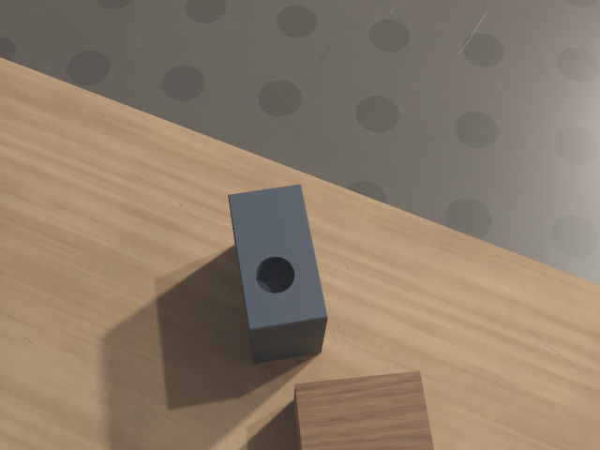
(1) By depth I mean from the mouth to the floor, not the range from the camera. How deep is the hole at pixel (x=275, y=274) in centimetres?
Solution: ~1.4 cm
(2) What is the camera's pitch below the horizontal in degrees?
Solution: ~65°
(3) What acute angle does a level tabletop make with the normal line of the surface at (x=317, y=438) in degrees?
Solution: ~90°
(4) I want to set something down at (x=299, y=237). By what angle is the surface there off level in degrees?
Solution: ~0°
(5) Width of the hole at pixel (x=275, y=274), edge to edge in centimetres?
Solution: ~1.6 cm
